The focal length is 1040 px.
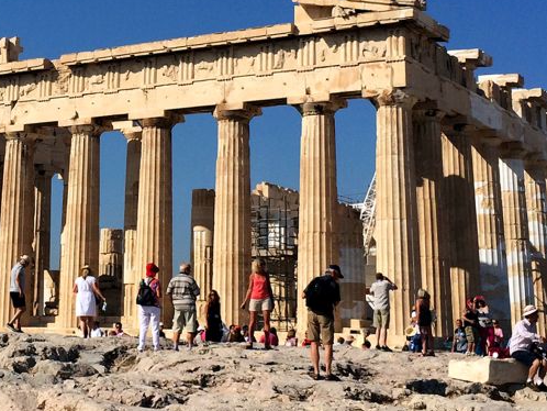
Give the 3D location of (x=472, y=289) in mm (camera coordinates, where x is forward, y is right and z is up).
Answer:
(32486, 6191, -2610)

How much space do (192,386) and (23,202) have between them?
22.1m

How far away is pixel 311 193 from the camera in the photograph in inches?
1190

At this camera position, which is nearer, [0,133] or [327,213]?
[327,213]

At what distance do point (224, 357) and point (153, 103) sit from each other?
57.6 feet

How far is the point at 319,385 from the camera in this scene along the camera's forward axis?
15.1m

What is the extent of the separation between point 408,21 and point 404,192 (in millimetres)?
4896

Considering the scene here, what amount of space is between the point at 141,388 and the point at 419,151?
18819mm

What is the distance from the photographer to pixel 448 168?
33055mm

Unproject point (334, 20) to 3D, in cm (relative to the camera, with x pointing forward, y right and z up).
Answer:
(3052, 179, 544)

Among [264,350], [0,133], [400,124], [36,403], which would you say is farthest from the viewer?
[0,133]

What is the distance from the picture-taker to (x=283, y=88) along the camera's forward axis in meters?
31.3

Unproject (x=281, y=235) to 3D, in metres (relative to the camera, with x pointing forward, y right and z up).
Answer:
(44.42, 0.35, -1.29)

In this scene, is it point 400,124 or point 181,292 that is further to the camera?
point 400,124

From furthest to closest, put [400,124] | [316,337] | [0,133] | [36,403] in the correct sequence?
[0,133] → [400,124] → [316,337] → [36,403]

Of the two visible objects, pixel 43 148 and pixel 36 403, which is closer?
pixel 36 403

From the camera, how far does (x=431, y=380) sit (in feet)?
55.1

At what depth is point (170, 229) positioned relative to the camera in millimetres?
33203

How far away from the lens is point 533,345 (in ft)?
59.0

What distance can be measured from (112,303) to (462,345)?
1588 cm

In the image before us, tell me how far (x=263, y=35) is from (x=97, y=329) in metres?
10.3

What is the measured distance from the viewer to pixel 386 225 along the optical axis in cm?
2929

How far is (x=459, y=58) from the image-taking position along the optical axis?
33.7 m
